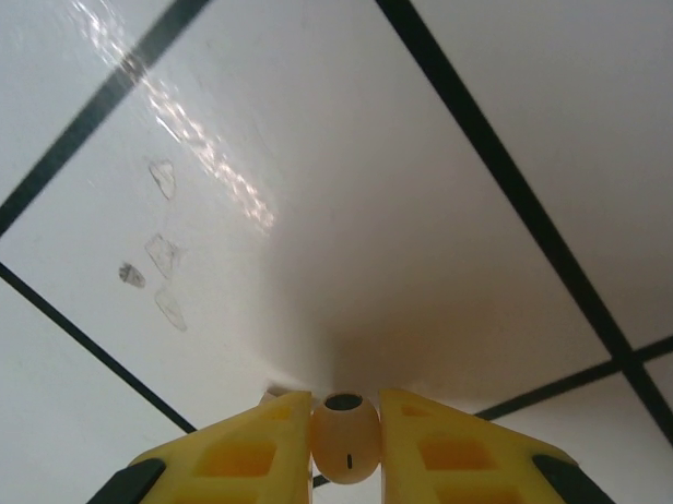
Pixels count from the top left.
Query: How far from pixel (662, 480) is pixel (2, 178)?
A: 22.3 cm
B: 15.9 cm
Result: B: 15.9 cm
Query: Tell me the distance from the viewpoint to pixel (435, 208).
A: 7.6 cm
B: 14.5 cm
C: 27.6 cm
Result: A: 7.6 cm
Query: Find the distance between pixel (269, 106) and the camera.
A: 59.4 cm
B: 7.2 cm
C: 29.4 cm
D: 14.5 cm
Result: B: 7.2 cm
Query: For pixel (6, 312) and pixel (427, 283), which is farther from the camera?
A: pixel (6, 312)
B: pixel (427, 283)
Result: A: pixel (6, 312)
